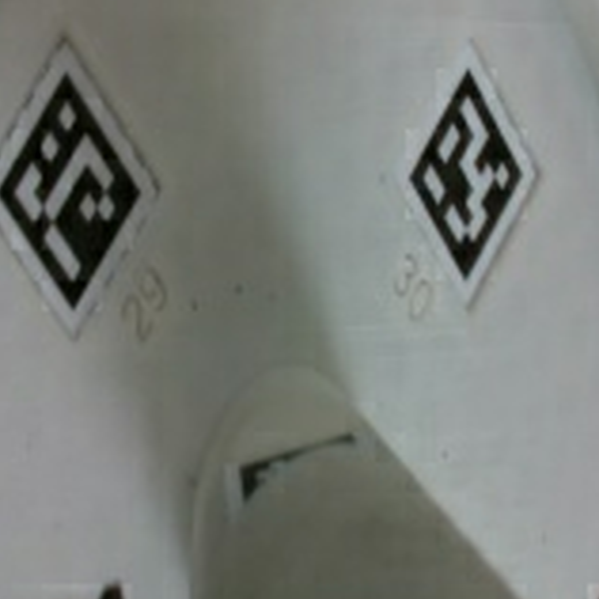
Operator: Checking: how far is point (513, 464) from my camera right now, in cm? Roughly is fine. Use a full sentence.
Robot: Measured from the camera, point (513, 464) is 15 cm away.
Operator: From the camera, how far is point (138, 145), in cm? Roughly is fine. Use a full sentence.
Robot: The distance between the lens and point (138, 145) is 13 cm.
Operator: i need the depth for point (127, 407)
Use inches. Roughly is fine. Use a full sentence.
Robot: The z-distance from the camera to point (127, 407) is 5 in.
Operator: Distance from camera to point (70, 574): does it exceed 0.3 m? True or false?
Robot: false
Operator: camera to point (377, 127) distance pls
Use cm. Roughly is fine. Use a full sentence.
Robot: The camera is separated from point (377, 127) by 14 cm.
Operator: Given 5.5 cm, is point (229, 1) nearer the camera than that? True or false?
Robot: false
